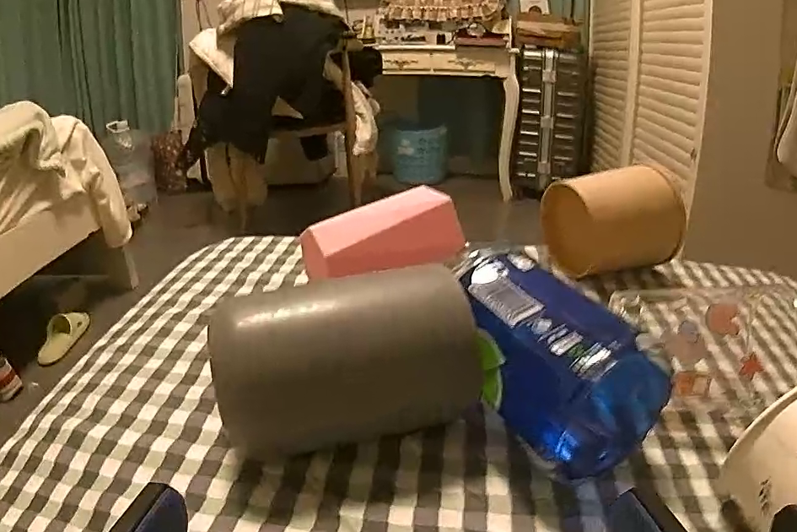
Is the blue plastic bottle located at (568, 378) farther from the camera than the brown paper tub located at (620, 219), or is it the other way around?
the brown paper tub
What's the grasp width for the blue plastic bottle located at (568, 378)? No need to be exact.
58 mm
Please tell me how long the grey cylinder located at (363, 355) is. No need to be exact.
102 mm
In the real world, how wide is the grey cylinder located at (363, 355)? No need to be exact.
66 mm
